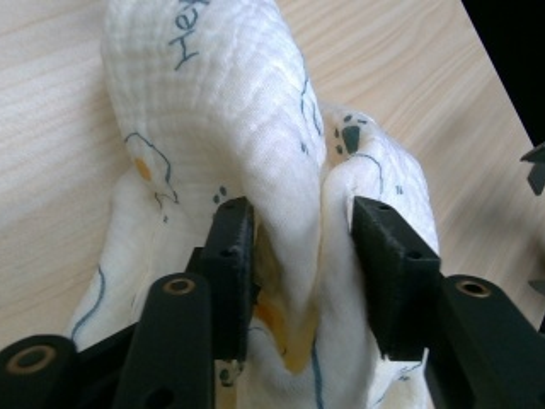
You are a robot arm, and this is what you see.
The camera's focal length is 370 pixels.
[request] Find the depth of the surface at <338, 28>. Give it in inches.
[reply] 9.5 in.
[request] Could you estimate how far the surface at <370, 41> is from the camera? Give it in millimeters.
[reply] 257 mm.
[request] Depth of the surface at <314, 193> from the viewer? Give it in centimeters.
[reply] 9.3 cm.
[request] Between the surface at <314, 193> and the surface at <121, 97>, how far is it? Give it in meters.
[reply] 0.070 m.
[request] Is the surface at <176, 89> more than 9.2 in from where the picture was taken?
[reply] No.
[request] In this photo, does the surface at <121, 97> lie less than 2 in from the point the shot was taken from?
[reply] No.
